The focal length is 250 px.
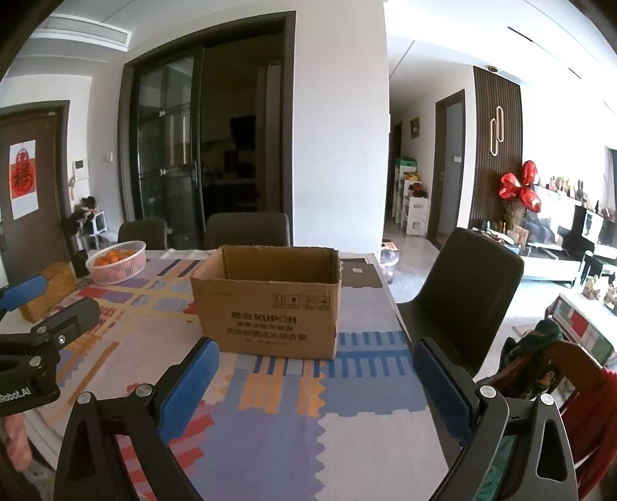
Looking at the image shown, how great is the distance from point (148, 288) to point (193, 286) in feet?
1.301

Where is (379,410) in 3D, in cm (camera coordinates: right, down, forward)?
(10.0, 22.6, 28.4)

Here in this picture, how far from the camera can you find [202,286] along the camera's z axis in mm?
348

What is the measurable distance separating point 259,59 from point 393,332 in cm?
199.2

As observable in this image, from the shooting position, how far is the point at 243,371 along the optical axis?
359 mm

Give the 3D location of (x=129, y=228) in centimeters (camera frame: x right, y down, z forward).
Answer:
(-88.2, -12.6, 97.6)

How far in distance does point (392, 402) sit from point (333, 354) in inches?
5.02

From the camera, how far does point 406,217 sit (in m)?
3.581

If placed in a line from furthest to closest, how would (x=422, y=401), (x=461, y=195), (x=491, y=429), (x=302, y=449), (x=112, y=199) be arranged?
1. (x=461, y=195)
2. (x=112, y=199)
3. (x=422, y=401)
4. (x=302, y=449)
5. (x=491, y=429)

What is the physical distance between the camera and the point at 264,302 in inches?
13.65

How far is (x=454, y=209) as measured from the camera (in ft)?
9.817

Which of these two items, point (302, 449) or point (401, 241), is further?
point (401, 241)

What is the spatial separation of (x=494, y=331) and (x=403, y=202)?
3.535 meters

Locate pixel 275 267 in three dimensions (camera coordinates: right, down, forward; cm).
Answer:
(-6.5, 3.3, 48.4)

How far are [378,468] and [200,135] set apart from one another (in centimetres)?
203.0

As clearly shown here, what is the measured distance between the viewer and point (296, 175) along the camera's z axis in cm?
150.6

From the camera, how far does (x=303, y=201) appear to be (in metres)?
1.563

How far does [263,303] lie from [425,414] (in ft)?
0.959

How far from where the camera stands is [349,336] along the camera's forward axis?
1.456 feet

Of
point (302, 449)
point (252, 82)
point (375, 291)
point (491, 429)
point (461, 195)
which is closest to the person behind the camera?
point (491, 429)

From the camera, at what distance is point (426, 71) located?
2238mm

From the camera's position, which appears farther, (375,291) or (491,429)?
(375,291)

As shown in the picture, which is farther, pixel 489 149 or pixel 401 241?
pixel 401 241
